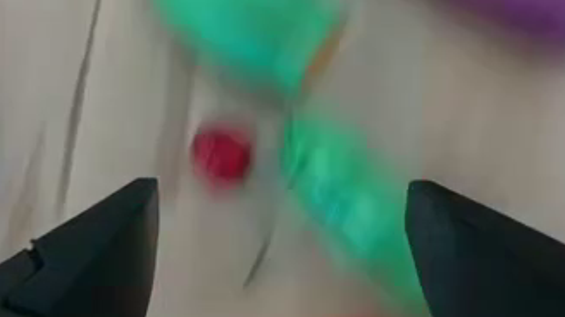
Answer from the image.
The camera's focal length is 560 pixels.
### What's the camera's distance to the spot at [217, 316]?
Around 20.7 centimetres.

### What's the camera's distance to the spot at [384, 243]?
Around 18.9 centimetres.

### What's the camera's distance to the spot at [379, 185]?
Around 19.0 centimetres.

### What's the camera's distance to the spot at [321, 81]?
Around 22.0 centimetres.

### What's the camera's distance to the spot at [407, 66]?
Around 22.3 centimetres.

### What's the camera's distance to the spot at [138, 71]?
Around 21.8 centimetres.

